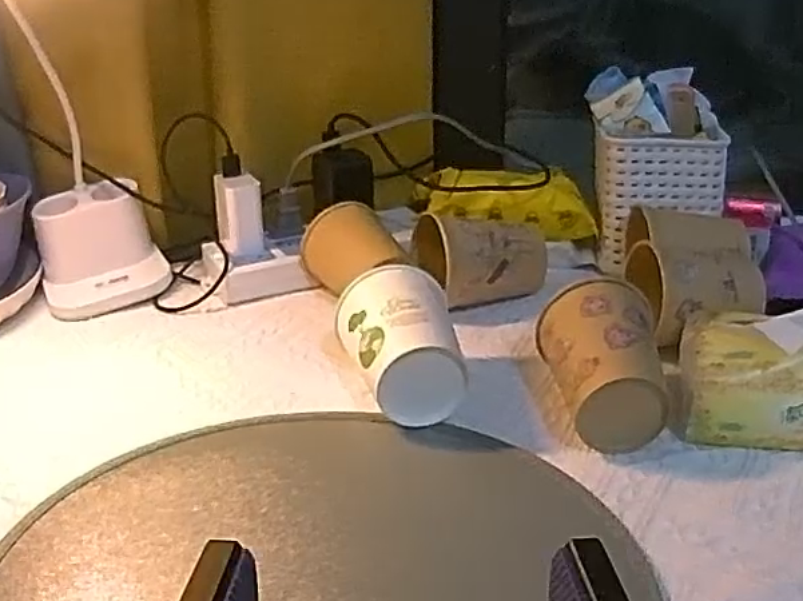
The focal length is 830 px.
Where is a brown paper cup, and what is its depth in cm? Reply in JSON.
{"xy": [595, 329], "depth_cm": 44.7}
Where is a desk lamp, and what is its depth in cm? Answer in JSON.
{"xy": [104, 262], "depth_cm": 63.6}
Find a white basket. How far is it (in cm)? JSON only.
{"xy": [662, 171], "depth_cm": 60.0}
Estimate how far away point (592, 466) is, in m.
0.432
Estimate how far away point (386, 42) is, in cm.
62.7
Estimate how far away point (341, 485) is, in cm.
42.3
